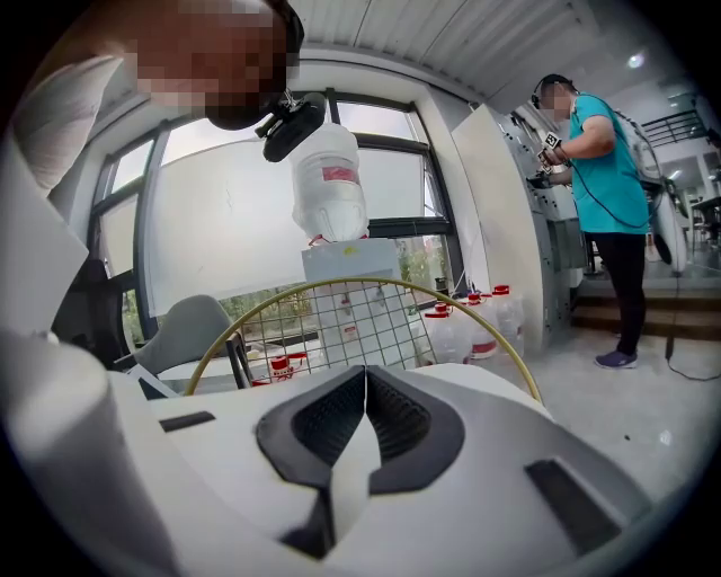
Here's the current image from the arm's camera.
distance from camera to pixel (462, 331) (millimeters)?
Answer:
About 724 millimeters.
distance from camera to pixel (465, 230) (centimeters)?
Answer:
About 118.2 centimeters.
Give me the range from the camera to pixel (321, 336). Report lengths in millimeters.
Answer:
About 431 millimeters.
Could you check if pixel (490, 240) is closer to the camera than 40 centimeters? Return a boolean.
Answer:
False
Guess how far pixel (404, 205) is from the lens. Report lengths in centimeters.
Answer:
About 130.9 centimeters.
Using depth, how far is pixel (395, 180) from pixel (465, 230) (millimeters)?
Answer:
About 690 millimeters.
